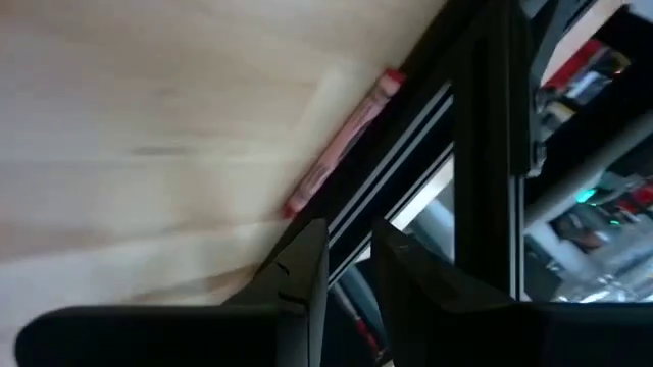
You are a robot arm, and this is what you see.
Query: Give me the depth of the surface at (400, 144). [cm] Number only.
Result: 15.3
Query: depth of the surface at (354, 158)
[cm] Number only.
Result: 16.0
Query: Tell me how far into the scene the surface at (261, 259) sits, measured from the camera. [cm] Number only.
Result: 19.7
